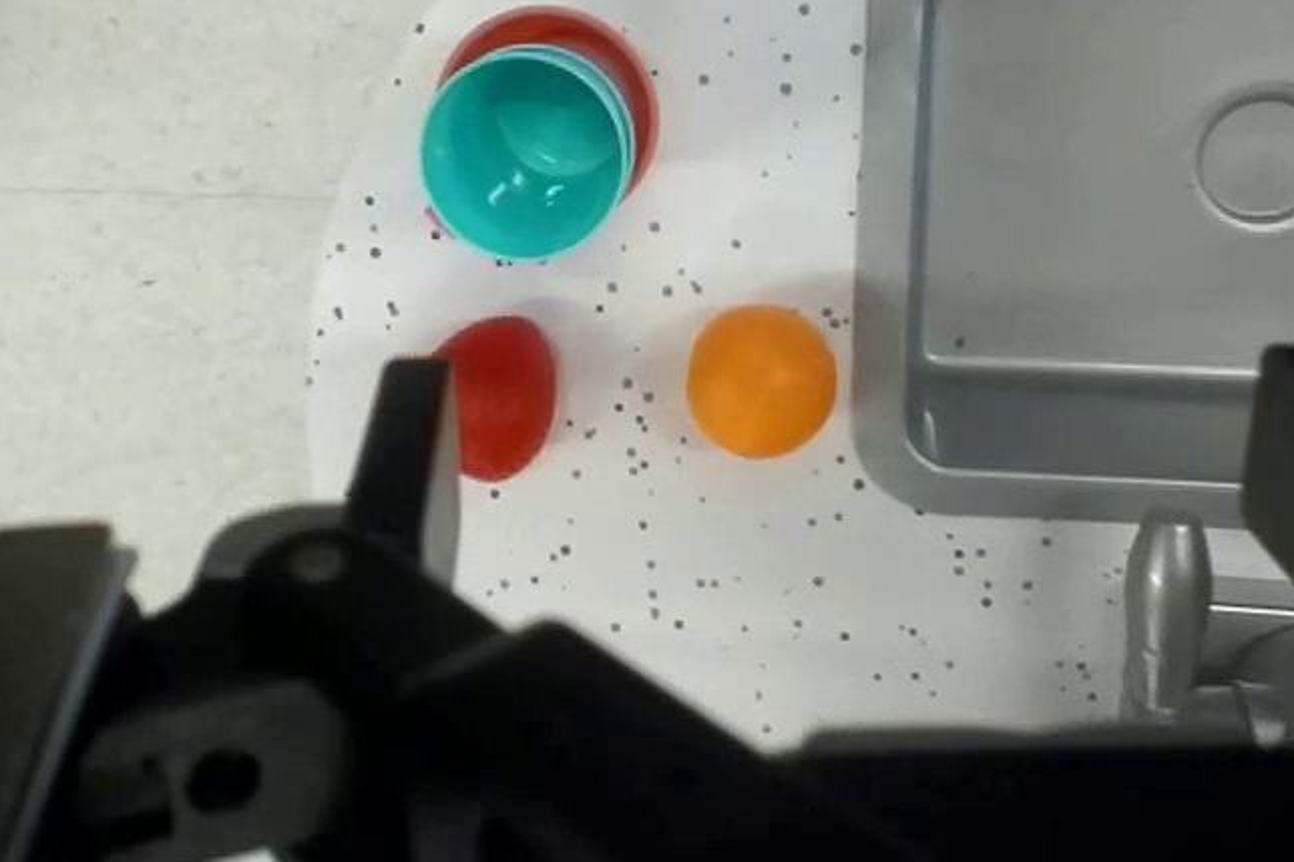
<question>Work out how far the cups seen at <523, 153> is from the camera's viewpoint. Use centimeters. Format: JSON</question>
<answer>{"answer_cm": 35.0}</answer>
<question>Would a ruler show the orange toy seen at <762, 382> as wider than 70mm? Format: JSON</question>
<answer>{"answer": false}</answer>
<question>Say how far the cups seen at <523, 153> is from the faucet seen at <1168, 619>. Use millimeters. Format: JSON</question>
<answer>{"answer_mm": 199}</answer>
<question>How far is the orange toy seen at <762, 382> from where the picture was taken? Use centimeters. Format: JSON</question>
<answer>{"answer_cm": 39.3}</answer>
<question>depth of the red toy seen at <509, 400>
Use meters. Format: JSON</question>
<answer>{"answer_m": 0.415}</answer>
